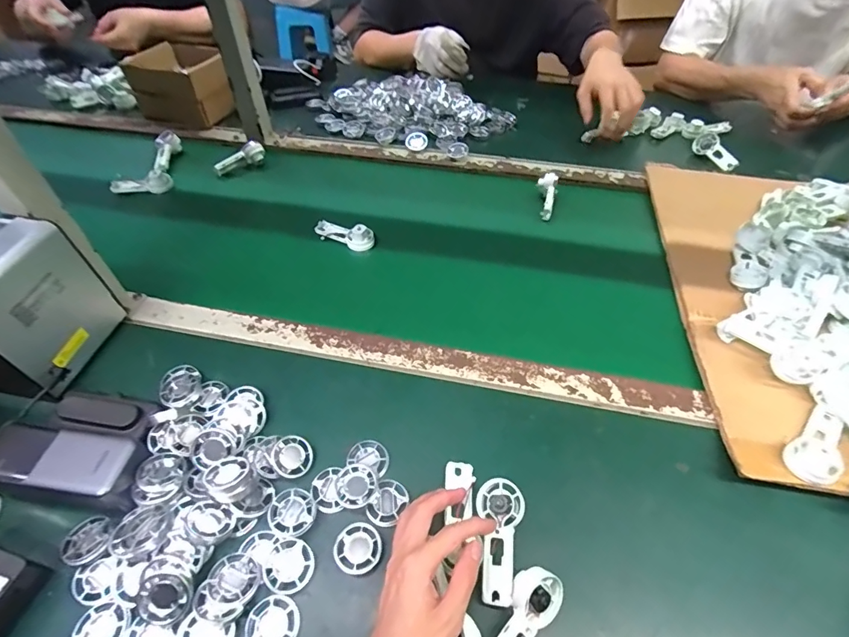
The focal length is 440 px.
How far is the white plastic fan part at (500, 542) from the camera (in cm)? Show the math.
Endpoints: (499, 477), (499, 607)
Real span ≈ 10.9 cm
Span in the image = 607 - 477 = 130 px
Depth = focal length × real span / span in the image = 440 × 10.9 / 130 = 36.9 cm
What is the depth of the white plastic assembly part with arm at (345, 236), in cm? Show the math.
Endpoints: (315, 232), (375, 238)
Real span ≈ 9.0 cm
Span in the image = √((375 - 315)² + (238 - 232)²) = 60 px
Depth = focal length × real span / span in the image = 440 × 9.0 / 60 = 66.0 cm
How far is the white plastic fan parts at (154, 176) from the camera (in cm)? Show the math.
Endpoints: (115, 193), (176, 134)
Real span ≈ 15.1 cm
Span in the image = √((176 - 115)² + (193 - 134)²) = 85 px
Depth = focal length × real span / span in the image = 440 × 15.1 / 85 = 78.2 cm
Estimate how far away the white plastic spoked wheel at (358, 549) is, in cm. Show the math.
Endpoints: (358, 522), (358, 576)
Real span ≈ 4.6 cm
Span in the image = 576 - 522 = 54 px
Depth = focal length × real span / span in the image = 440 × 4.6 / 54 = 37.5 cm
